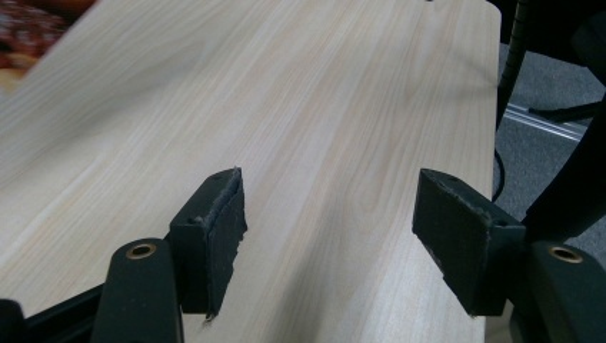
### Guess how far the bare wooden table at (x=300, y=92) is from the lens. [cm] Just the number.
22.7

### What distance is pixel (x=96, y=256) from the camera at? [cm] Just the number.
15.1

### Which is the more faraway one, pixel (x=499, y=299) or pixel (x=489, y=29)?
pixel (x=489, y=29)

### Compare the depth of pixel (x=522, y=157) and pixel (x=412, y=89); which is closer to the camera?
pixel (x=412, y=89)

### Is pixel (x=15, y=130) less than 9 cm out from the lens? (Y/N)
N

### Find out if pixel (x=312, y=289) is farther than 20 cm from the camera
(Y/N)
N

